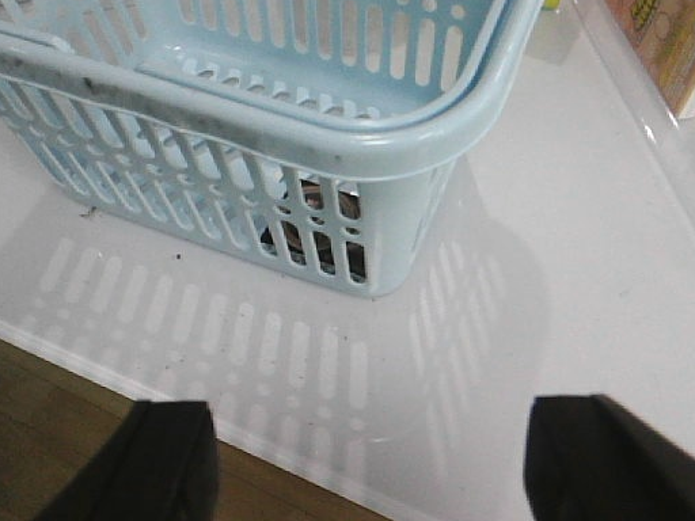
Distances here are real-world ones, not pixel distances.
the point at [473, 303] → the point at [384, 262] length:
7.8 centimetres
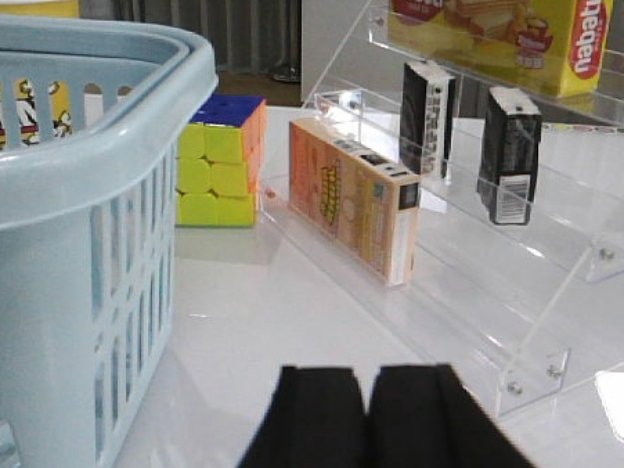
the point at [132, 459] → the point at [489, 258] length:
31.7 centimetres
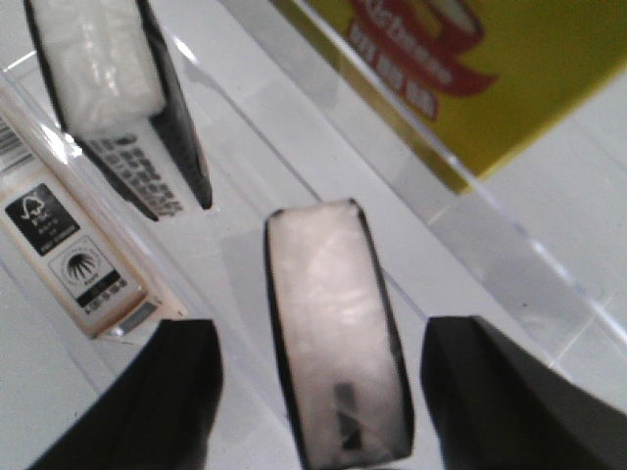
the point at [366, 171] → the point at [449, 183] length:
16.1 centimetres
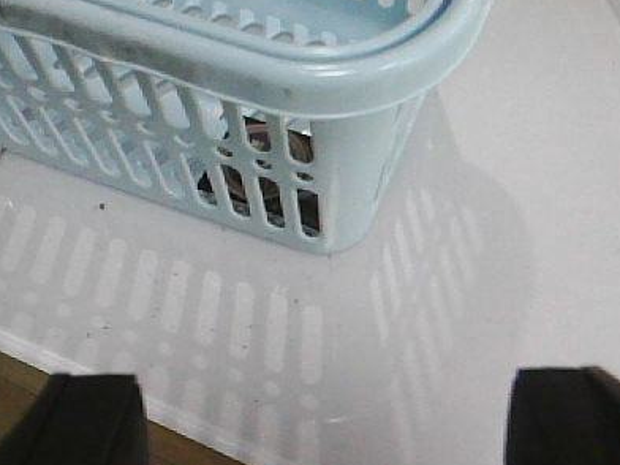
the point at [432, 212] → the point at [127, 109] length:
18.2 centimetres
